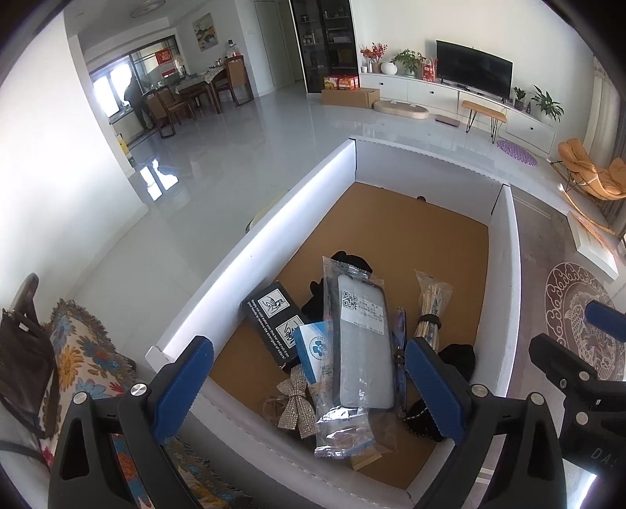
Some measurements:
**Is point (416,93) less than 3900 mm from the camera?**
yes

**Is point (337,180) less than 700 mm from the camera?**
yes

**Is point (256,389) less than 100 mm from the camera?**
no

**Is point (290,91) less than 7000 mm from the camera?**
yes

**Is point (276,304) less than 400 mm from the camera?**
yes

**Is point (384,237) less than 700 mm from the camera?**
yes

